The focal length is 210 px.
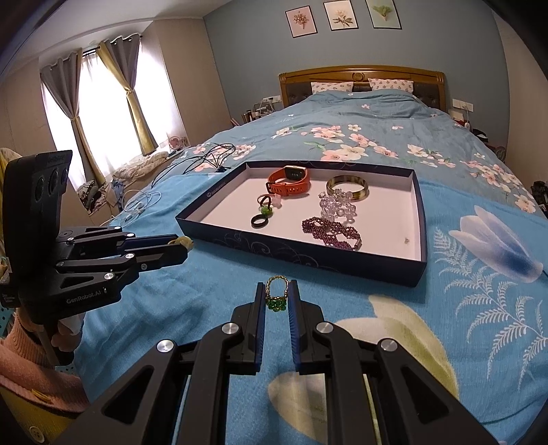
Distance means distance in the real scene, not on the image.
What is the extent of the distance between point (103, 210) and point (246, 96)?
2.215m

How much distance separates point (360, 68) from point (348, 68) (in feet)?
0.391

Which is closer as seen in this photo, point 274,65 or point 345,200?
point 345,200

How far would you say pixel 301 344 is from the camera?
73mm

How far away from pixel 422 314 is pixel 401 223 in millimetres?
120

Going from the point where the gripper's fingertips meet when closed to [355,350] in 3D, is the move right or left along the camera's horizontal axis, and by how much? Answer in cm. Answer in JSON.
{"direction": "right", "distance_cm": 2.8}

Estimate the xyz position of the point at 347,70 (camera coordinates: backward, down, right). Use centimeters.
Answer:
(-152.6, -167.3, 73.0)

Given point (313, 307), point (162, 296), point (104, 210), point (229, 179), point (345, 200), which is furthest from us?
point (104, 210)

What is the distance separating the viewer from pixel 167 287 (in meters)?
0.214

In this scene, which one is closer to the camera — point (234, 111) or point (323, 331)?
point (323, 331)

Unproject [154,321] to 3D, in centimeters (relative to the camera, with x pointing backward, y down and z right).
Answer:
(-17.9, 8.8, -12.4)

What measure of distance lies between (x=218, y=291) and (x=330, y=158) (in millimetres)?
467

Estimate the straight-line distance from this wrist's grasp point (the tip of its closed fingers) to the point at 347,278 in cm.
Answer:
8.0

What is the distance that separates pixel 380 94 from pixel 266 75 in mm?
1416

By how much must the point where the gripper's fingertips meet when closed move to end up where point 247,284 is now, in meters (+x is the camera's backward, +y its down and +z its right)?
(-0.069, 0.010, -0.028)

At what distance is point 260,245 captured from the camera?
0.213m

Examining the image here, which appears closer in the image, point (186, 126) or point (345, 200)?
point (345, 200)

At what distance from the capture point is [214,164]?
0.861 meters

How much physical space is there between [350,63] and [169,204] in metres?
2.264

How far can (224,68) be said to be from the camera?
83.96 inches

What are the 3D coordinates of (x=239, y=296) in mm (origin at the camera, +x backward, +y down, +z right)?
(-189, 56, -33)

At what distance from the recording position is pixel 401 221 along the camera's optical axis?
8.52 inches

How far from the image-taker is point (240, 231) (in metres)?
0.215

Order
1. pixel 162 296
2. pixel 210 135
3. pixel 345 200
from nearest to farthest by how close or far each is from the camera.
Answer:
1. pixel 162 296
2. pixel 345 200
3. pixel 210 135

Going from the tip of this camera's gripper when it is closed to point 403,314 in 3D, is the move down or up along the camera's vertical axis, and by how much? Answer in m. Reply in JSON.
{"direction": "down", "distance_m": 0.025}

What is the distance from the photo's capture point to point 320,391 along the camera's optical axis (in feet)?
0.364

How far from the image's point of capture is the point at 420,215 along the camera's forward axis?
0.615 feet
